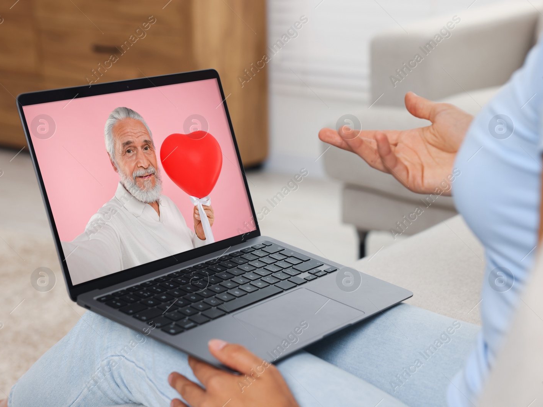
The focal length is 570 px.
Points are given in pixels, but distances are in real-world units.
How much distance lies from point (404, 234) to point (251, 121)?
1109 millimetres

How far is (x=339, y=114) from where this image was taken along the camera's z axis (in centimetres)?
245

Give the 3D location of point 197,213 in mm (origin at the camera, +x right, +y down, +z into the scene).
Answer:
(-97, 12, 747)

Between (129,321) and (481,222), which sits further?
(129,321)

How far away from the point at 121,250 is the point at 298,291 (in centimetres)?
21

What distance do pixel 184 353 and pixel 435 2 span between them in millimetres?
2008

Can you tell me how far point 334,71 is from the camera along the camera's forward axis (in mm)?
2455

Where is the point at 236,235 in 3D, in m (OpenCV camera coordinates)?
(-0.05, 0.04, 0.78)

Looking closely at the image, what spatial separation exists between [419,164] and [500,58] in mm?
1218

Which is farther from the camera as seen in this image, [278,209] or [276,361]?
[278,209]

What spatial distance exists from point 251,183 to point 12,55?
1350 millimetres

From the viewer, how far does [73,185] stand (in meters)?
0.66

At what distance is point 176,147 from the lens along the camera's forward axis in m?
0.75

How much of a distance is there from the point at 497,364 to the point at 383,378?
0.37 m

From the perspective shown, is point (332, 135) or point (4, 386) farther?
point (4, 386)

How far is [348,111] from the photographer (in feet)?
7.47

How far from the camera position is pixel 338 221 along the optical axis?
2.17m

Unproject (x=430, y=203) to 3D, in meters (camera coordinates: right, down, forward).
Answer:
(0.41, 0.00, 1.48)

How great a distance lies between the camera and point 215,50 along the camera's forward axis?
2.38 metres

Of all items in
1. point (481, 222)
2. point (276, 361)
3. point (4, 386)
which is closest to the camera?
point (481, 222)

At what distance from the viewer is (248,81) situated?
99.6 inches

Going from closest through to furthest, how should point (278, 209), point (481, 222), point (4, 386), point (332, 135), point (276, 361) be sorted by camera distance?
point (481, 222) → point (276, 361) → point (332, 135) → point (4, 386) → point (278, 209)

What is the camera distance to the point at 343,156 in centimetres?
152
